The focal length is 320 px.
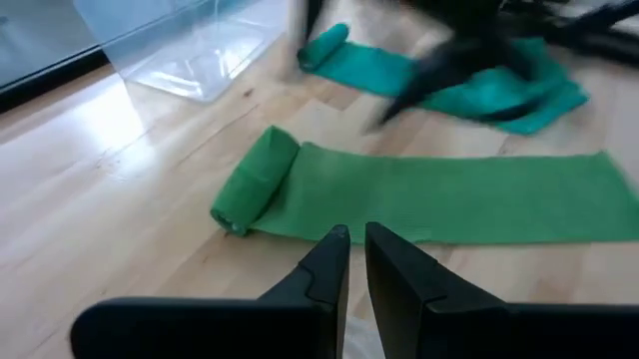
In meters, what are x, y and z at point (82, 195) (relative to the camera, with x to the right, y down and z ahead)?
(-0.230, 0.013, 0.308)

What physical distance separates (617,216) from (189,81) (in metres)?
0.495

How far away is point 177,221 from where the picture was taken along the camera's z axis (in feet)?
0.955

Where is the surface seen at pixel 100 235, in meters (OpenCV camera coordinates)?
(-0.194, 0.047, 0.281)

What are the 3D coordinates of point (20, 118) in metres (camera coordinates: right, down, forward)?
(-0.351, -0.075, 0.373)

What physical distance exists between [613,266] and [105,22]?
54.0cm

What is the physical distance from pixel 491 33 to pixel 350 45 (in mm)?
312

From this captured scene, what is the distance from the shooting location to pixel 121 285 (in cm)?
25.4

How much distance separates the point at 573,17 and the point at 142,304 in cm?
65.3

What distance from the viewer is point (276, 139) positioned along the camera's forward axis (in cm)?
30.1

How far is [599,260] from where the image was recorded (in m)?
0.271

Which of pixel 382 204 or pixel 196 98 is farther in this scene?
pixel 196 98

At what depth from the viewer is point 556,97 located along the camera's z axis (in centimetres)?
39.7

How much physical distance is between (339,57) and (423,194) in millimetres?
253

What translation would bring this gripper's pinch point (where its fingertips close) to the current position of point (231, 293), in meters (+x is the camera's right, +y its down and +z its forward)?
(-0.081, 0.068, 0.142)

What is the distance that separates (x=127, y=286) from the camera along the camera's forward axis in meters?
0.254

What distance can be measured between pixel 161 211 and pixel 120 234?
0.124 ft

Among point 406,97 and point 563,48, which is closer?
point 406,97

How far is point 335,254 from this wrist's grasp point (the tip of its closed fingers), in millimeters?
31

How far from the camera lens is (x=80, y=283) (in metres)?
0.254

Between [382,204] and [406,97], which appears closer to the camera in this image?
[406,97]

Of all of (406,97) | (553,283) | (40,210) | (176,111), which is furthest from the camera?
(176,111)

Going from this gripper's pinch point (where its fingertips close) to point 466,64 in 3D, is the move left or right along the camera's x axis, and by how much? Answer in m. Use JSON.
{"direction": "right", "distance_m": 0.084}

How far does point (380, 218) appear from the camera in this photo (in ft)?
0.967

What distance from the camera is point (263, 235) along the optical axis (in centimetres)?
28.3

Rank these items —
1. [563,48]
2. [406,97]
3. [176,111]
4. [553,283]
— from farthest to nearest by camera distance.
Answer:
[563,48]
[176,111]
[553,283]
[406,97]

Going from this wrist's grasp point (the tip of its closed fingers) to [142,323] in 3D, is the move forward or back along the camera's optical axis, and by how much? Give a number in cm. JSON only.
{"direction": "back", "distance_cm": 7.5}
